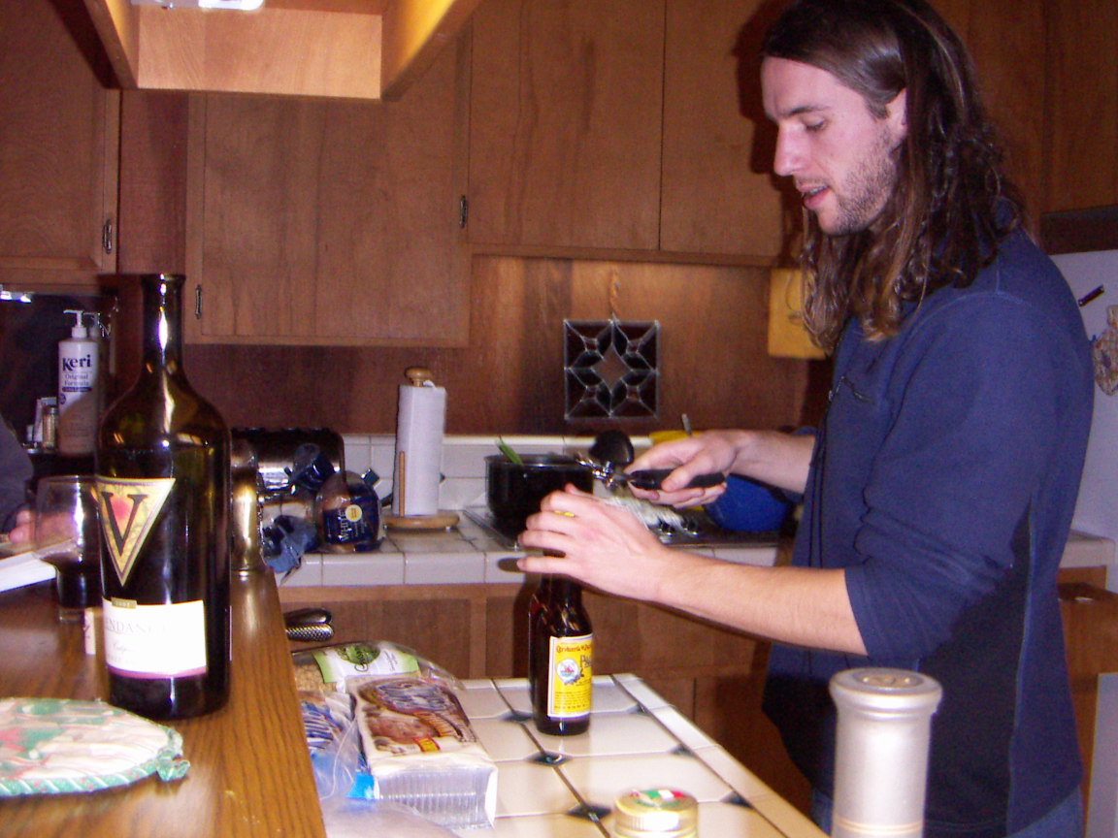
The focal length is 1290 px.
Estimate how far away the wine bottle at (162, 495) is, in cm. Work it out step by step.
Edges: (162, 273), (162, 719)
True size: about 35.1 cm
Size in the image = 719 - 273 = 446 px
Depth = focal length * true size / size in the image = 1290 * 35.1 / 446 = 101.5 cm
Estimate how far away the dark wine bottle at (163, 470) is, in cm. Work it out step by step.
Edges: (163, 273), (163, 719)
True size: about 35.1 cm
Size in the image = 719 - 273 = 446 px
Depth = focal length * true size / size in the image = 1290 * 35.1 / 446 = 101.5 cm
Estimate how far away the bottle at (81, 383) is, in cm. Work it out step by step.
Edges: (79, 312), (78, 454)
True size: about 26.6 cm
Size in the image = sqrt((79 - 78)^2 + (454 - 312)^2) = 142 px
Depth = focal length * true size / size in the image = 1290 * 26.6 / 142 = 241.6 cm
